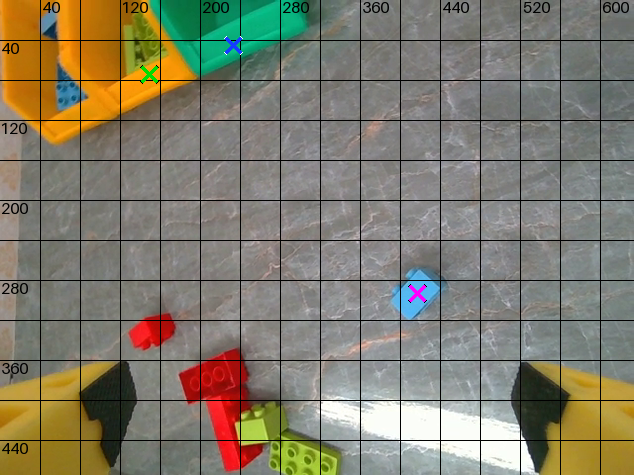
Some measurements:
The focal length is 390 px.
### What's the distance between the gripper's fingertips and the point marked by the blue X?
32.7 centimetres

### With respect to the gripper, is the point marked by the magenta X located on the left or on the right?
Right

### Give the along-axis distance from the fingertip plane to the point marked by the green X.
33.8 centimetres

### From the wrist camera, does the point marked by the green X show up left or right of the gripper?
Left

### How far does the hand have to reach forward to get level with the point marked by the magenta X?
15.2 centimetres

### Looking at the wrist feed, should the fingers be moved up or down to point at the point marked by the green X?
Up

